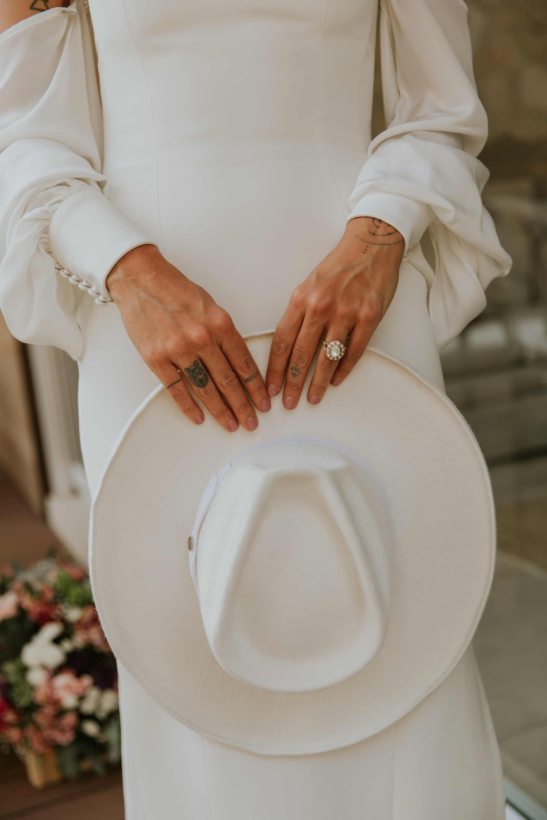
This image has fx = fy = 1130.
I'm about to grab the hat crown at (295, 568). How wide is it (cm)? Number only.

15.6

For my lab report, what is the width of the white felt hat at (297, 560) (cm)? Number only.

36.0

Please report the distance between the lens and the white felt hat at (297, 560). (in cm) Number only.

92.6

